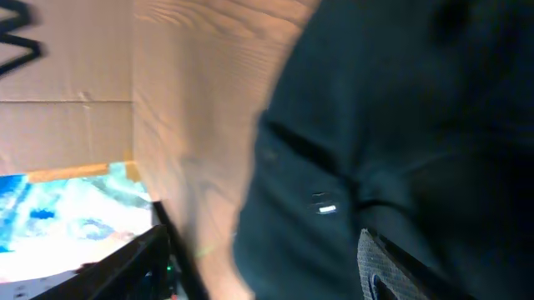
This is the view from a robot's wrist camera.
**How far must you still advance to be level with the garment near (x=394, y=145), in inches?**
1.4

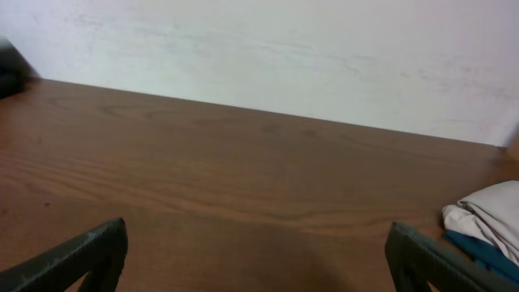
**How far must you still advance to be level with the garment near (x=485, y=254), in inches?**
6.0

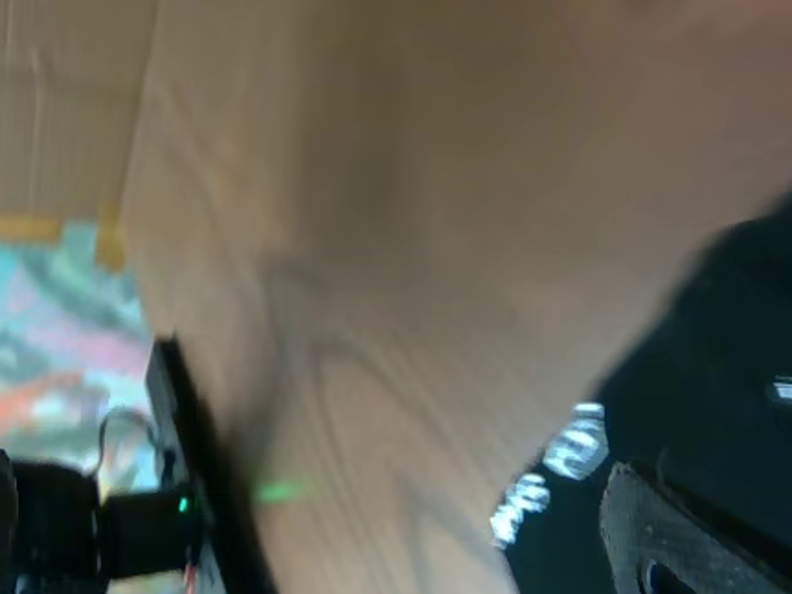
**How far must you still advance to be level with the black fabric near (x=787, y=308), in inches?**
1.2

